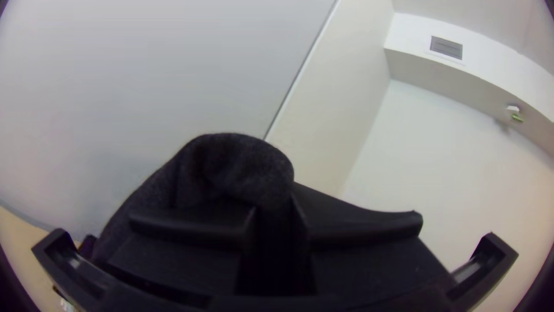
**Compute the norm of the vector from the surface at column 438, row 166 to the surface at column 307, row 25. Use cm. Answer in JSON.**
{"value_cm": 122.3}

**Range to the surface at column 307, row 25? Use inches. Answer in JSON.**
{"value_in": 23.4}

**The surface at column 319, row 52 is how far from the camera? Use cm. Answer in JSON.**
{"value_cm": 68.6}

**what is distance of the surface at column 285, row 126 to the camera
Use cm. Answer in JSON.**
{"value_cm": 70.0}

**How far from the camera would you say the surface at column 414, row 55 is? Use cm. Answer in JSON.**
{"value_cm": 94.0}

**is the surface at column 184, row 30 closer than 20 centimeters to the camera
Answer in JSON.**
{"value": false}

